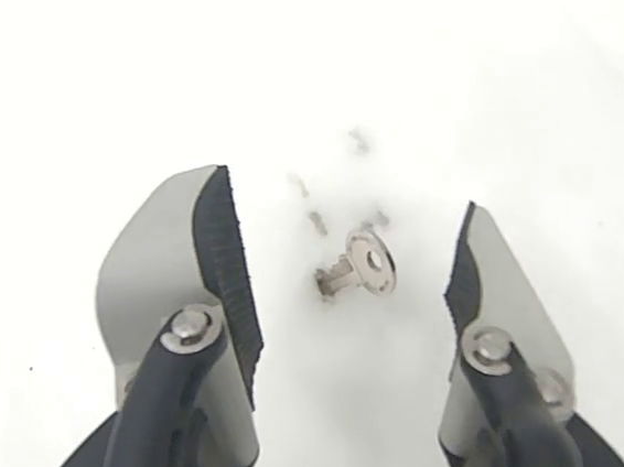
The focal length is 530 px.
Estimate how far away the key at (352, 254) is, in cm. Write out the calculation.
Real span ~ 1.7 cm
Edges: (350, 232), (356, 288)
Span in the image = sqrt((356 - 350)**2 + (288 - 232)**2) = 56 px
Distance from the camera = focal length * real span / span in the image = 530 * 1.7 / 56 = 16.1 cm
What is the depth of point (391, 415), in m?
0.151
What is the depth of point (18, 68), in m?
0.198
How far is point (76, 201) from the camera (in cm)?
18.2
